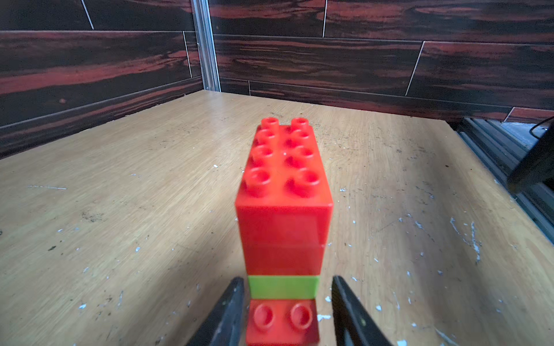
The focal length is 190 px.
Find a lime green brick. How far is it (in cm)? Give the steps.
Location: (283, 287)
Endpoints: (249, 287), (317, 287)
Span in the image = 317 - 249 = 68 px
Physical span ~ 2.9 cm
Depth = focal length * physical span / span in the image = 190 * 2.9 / 68 = 8.1 cm
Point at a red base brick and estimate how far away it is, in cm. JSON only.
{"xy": [281, 323], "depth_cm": 8.3}
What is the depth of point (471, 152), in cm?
34.7
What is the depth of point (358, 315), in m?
0.069
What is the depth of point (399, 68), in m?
0.473
